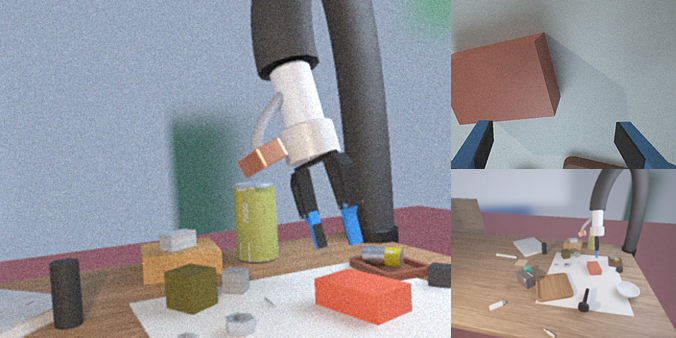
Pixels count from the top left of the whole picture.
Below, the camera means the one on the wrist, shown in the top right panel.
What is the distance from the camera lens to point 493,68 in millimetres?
140

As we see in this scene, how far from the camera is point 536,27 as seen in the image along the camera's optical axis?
0.502ft

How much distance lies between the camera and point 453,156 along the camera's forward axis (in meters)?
0.229

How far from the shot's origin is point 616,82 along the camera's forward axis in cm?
16.3

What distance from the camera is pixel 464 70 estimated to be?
14.4 centimetres

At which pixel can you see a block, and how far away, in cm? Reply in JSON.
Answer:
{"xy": [500, 81], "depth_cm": 14.4}

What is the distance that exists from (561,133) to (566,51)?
7.7cm

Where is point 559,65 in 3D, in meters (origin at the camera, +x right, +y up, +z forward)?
(-0.003, 0.015, 0.164)

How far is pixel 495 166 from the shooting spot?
0.224 metres

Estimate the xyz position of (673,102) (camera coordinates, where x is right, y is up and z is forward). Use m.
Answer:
(0.080, -0.013, 0.164)

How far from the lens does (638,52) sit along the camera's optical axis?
0.496 ft

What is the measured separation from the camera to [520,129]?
19.7cm

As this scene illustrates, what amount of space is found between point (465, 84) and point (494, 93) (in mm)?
24
